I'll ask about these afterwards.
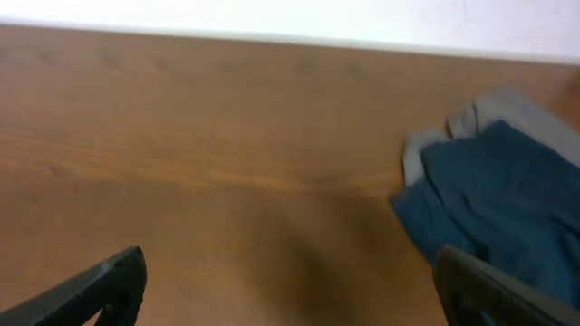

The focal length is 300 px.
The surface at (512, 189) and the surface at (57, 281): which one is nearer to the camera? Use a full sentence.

Of the surface at (57, 281) and the surface at (512, 189), the one nearer the lens is the surface at (57, 281).

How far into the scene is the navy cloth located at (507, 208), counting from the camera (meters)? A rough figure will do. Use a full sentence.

From the viewpoint of this photo, the navy cloth located at (507, 208) is 0.31 metres away.

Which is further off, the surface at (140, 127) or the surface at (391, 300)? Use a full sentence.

Comparing the surface at (140, 127) with the surface at (391, 300), the object at greater depth is the surface at (140, 127).

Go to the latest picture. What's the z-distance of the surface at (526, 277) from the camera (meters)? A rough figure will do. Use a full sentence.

The surface at (526, 277) has a depth from the camera of 0.27 metres.

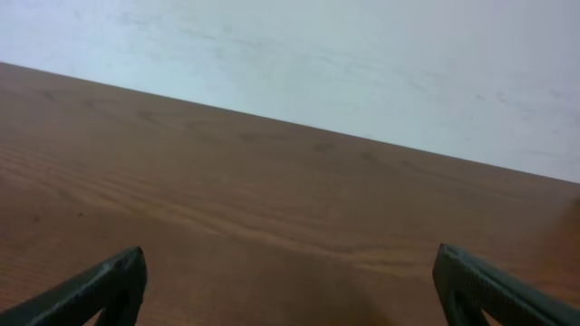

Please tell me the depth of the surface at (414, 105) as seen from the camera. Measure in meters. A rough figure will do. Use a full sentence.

In this image, the depth of the surface at (414, 105) is roughly 0.56 metres.

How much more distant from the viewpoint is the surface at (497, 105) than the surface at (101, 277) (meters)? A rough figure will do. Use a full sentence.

Along the optical axis, the surface at (497, 105) is offset behind the surface at (101, 277) by 0.47 metres.

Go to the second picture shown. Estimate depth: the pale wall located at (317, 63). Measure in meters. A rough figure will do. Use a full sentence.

The depth of the pale wall located at (317, 63) is 0.55 metres.

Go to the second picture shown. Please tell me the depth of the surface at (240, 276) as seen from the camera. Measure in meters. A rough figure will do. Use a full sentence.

From the lens, the surface at (240, 276) is about 0.28 metres away.

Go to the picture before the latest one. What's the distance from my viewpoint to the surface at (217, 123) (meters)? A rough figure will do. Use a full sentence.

The estimated depth of the surface at (217, 123) from the camera is 0.41 metres.

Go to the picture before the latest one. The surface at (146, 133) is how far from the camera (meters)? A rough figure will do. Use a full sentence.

From where the picture was taken, the surface at (146, 133) is about 0.39 metres away.

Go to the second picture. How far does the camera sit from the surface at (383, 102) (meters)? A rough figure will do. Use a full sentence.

In camera coordinates, the surface at (383, 102) has a depth of 0.57 metres.

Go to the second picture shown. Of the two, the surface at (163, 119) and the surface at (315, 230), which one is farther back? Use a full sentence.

As for the surface at (163, 119) and the surface at (315, 230), the farther away is the surface at (163, 119).

